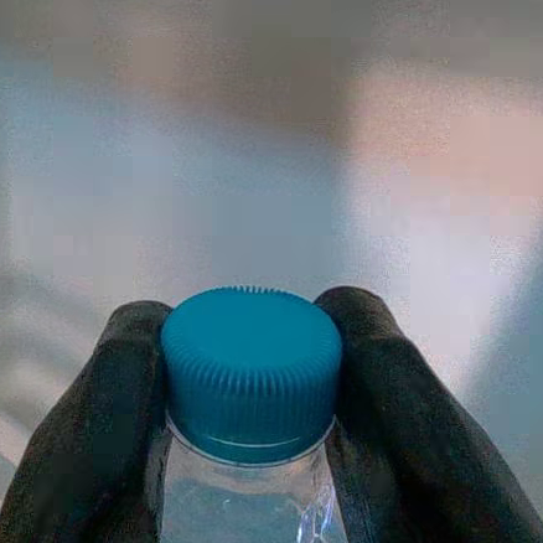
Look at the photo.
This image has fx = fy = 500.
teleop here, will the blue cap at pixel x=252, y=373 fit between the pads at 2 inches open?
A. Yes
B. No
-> A
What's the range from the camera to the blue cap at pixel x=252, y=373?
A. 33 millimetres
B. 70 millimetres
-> B
